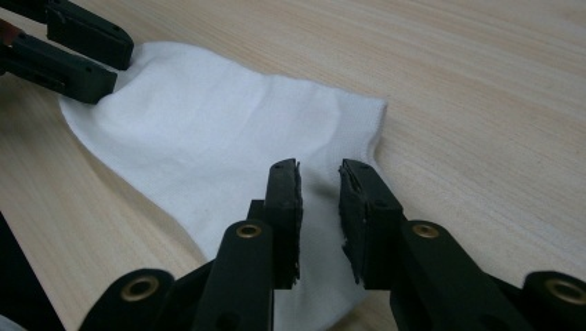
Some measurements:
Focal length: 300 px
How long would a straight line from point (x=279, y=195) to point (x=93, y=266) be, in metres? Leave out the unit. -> 0.107
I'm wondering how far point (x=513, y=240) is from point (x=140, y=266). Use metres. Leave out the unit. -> 0.142
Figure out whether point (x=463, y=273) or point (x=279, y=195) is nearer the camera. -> point (x=463, y=273)
